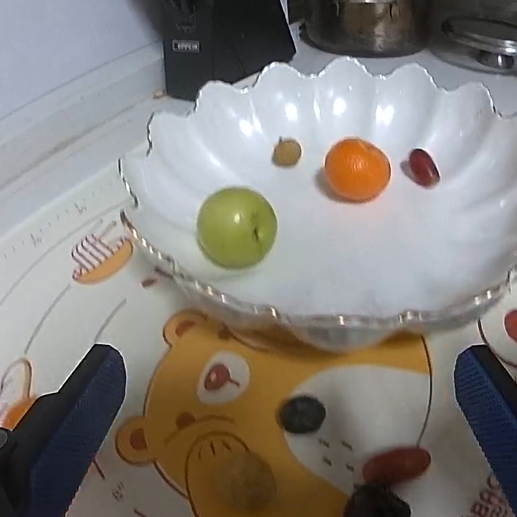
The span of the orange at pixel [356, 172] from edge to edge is five centimetres.
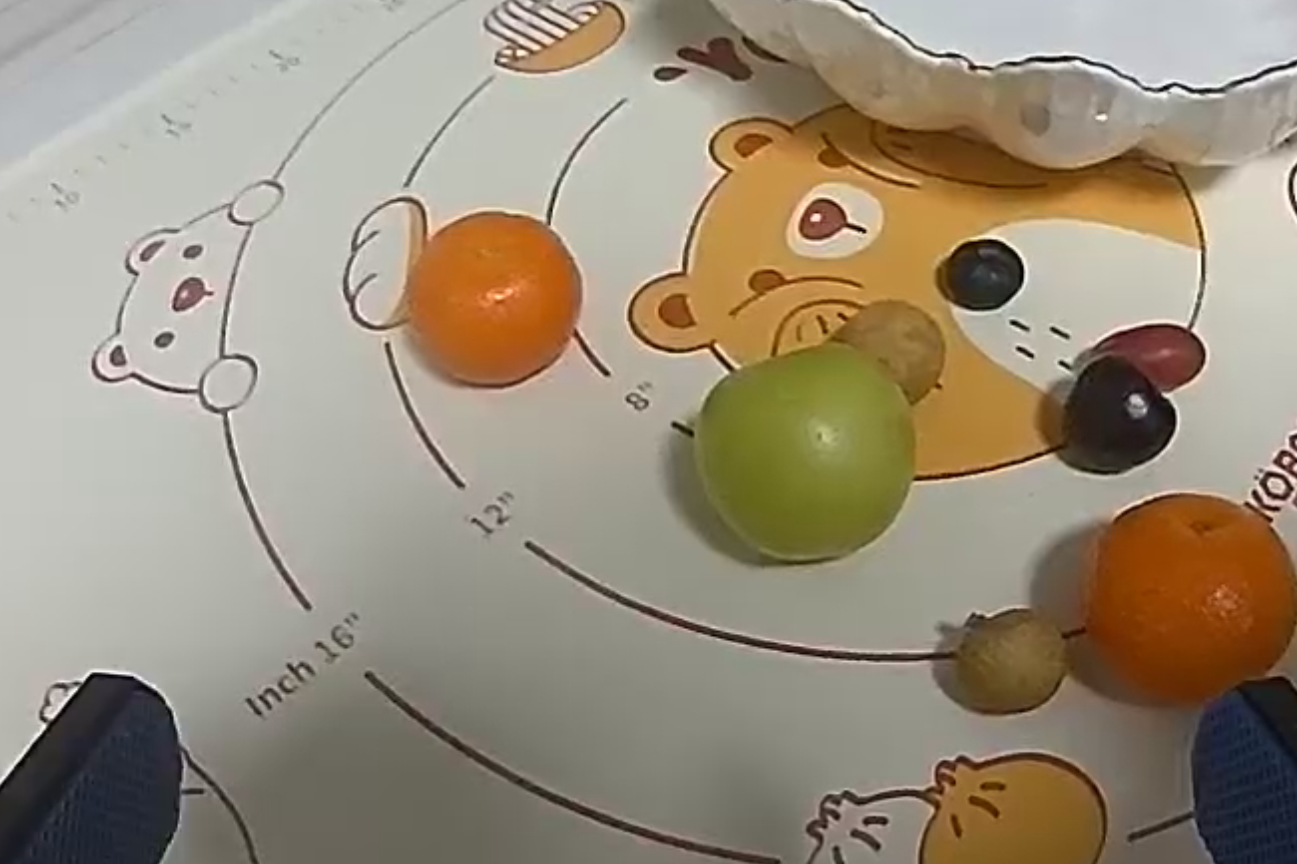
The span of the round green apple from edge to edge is five centimetres.
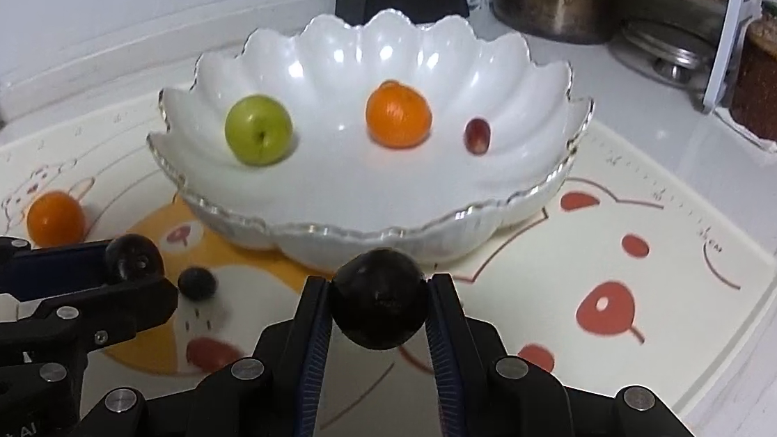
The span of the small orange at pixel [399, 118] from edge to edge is five centimetres.
